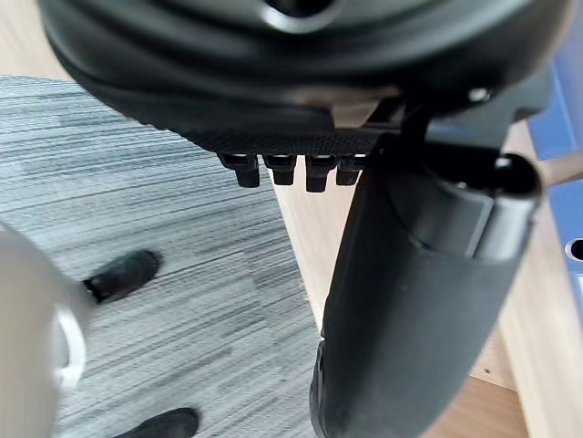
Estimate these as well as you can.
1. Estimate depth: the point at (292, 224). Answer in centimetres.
65.8
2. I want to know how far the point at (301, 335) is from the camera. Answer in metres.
0.672
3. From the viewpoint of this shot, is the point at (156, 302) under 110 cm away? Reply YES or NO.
YES
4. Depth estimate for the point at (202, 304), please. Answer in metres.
0.583
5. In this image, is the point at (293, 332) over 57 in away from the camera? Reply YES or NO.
NO
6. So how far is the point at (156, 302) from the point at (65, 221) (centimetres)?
22.0
